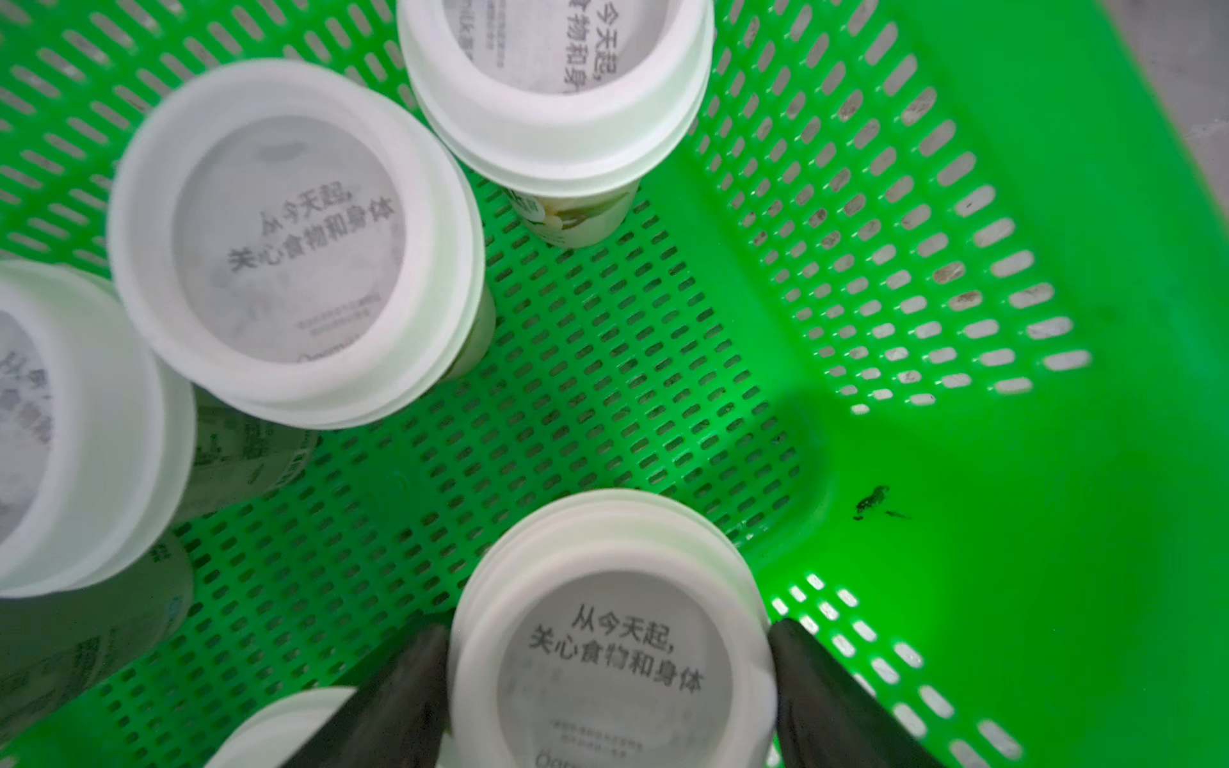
Teleop here, how wide is the yogurt cup at pixel <296, 244> so I can set the jaws (centimeters)? Answer: 6.7 cm.
Which one is farther, camera-wise: the yogurt cup at pixel <296, 244> or the green basket? Answer: The green basket.
